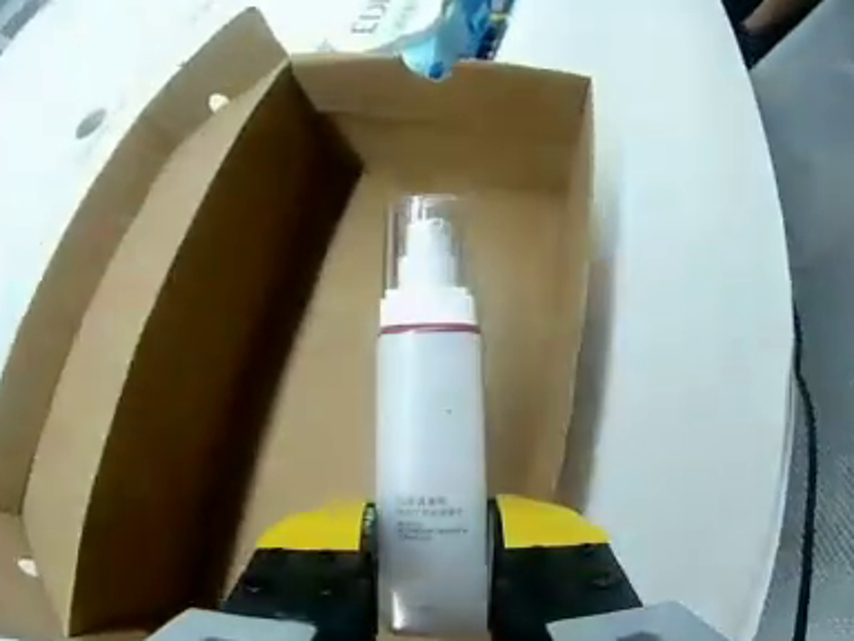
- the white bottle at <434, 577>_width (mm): 26
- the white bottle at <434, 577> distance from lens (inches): 3.9
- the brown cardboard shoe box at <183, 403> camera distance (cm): 18.2
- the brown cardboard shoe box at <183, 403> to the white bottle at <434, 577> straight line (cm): 13.7
